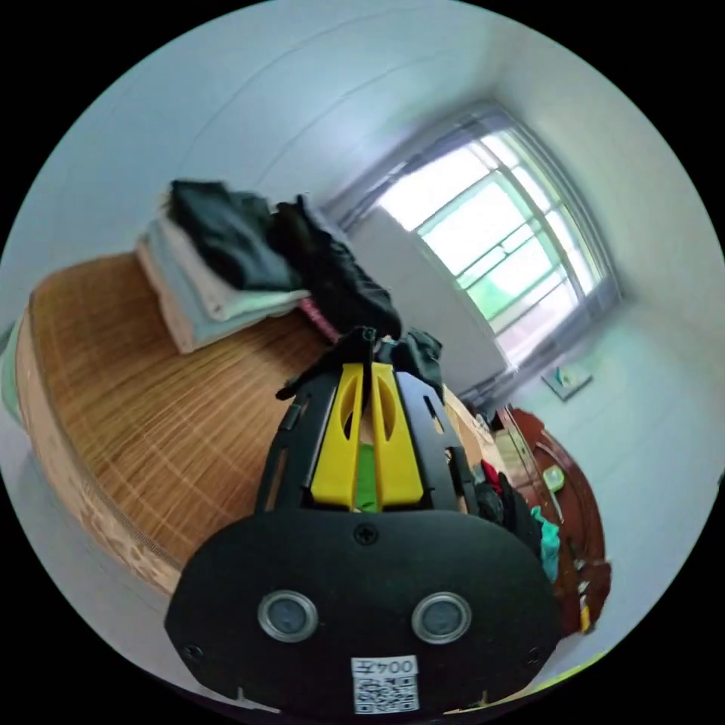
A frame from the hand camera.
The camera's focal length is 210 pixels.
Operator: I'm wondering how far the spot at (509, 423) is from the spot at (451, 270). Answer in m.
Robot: 1.89 m.
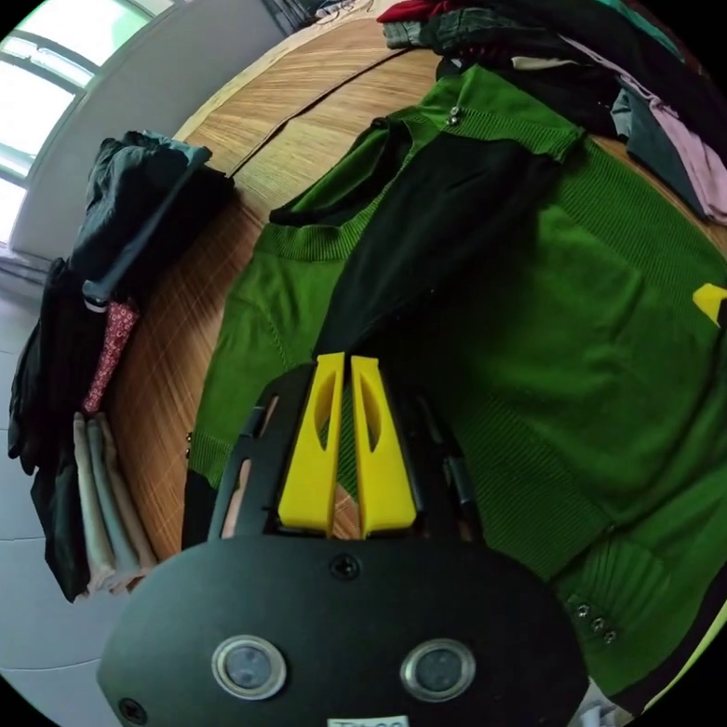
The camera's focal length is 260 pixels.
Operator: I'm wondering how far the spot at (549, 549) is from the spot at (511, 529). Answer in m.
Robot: 0.05 m.
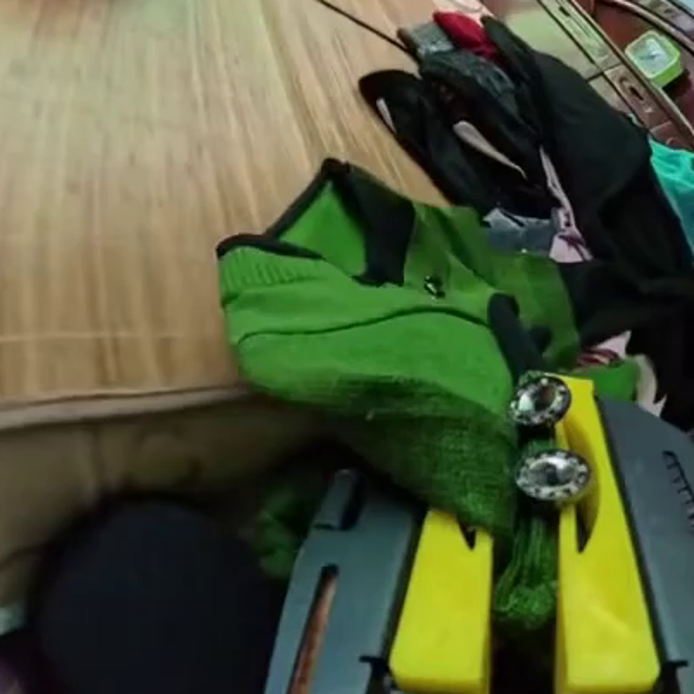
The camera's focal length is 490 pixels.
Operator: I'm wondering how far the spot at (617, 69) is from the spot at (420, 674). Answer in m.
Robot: 1.89 m.
